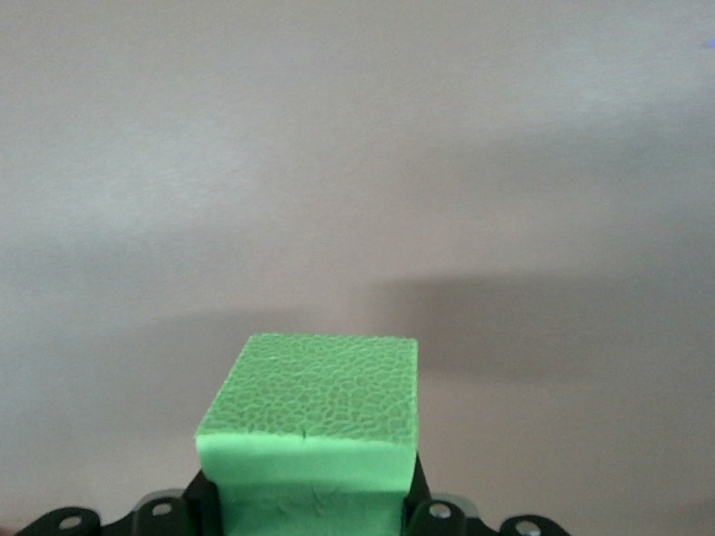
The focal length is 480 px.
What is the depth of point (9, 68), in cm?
26.3
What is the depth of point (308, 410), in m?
0.133
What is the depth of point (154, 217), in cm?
27.9
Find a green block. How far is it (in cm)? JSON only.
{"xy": [308, 435], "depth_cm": 12.3}
